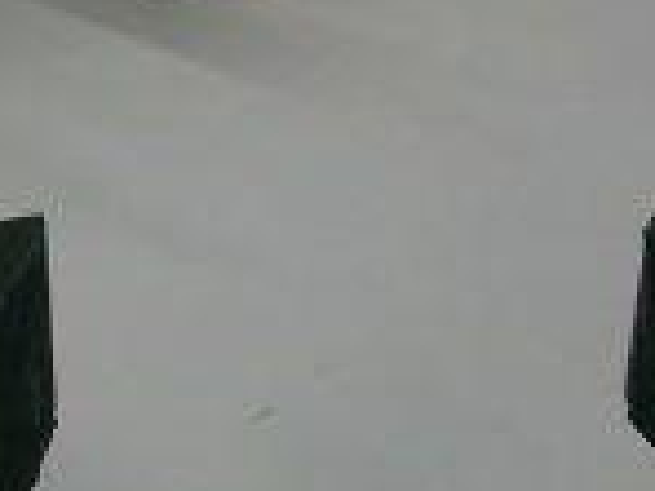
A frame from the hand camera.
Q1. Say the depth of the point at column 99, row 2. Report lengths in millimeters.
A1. 366 millimeters.

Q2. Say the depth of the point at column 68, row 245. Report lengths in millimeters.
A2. 253 millimeters.

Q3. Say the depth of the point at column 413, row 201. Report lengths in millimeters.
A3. 278 millimeters.

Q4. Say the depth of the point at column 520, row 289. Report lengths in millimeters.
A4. 252 millimeters.

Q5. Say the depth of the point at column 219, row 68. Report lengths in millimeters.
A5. 330 millimeters.

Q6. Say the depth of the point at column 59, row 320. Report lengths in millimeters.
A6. 231 millimeters.

